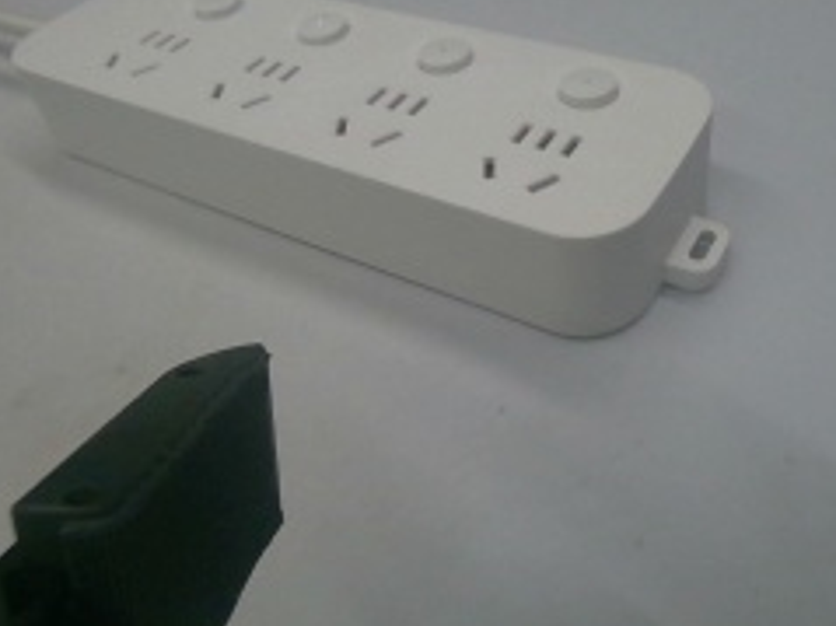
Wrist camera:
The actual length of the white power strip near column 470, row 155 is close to 20 cm.
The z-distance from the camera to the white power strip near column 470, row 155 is 17 cm.
